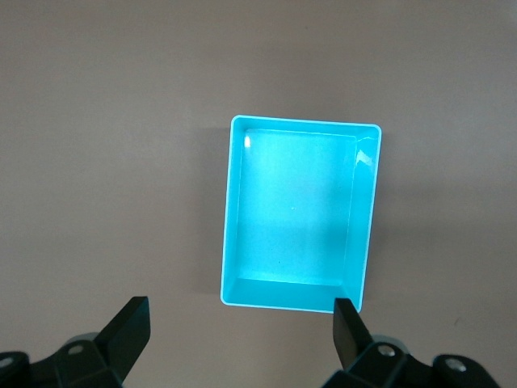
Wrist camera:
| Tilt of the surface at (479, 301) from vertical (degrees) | 90 |
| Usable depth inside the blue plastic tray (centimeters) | 9.4 |
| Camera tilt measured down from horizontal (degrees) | 84 |
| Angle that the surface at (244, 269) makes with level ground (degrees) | 3 |
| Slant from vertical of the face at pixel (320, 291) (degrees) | 4 |
